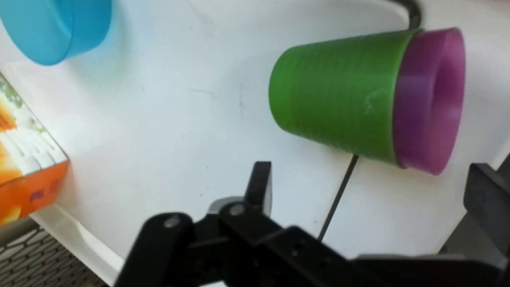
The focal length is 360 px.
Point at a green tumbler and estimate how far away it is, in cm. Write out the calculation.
Location: (333, 96)
Edge pixels: (330, 145), (346, 38)
Apparent size = √((346 − 330)² + (145 − 38)²) = 108 px
Real size ≈ 5.8 cm
Depth = focal length × real size / apparent size = 360 × 5.8 / 108 = 19.3 cm
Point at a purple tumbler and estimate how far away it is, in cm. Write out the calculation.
Location: (430, 103)
Edge pixels: (420, 170), (436, 30)
Apparent size = √((436 − 420)² + (170 − 30)²) = 141 px
Real size ≈ 6.5 cm
Depth = focal length × real size / apparent size = 360 × 6.5 / 141 = 16.6 cm
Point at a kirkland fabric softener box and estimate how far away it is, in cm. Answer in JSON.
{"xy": [24, 163], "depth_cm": 43.5}
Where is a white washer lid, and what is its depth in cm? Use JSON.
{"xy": [177, 118], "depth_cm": 33.8}
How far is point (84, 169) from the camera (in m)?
0.45
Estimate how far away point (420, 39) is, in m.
0.16
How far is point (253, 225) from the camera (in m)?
0.11
